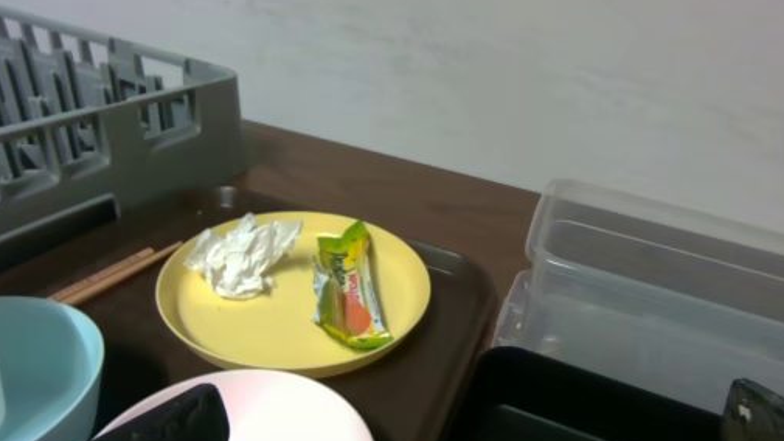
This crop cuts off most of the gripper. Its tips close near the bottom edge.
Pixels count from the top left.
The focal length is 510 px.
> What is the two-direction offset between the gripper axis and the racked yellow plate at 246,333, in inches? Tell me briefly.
You'd move 5.6 inches left and 4.6 inches down.
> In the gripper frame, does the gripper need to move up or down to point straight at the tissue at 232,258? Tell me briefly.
You'd move down.
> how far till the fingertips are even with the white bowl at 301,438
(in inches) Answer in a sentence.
The fingertips would draw even with the white bowl at 301,438 after a forward move of 4.3 inches.
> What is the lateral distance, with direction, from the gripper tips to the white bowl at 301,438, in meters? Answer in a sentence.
The sideways correction needed to align the end effector with the white bowl at 301,438 is 0.079 meters left.
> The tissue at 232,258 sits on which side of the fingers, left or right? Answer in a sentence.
To bring the tool in line with the tissue at 232,258, nudge it left.
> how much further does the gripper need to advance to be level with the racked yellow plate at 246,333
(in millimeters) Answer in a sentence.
To be level with the racked yellow plate at 246,333, the gripper must still advance 200 millimeters.
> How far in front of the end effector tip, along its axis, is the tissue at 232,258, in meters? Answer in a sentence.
To be level with the tissue at 232,258, the gripper must still advance 0.250 meters.
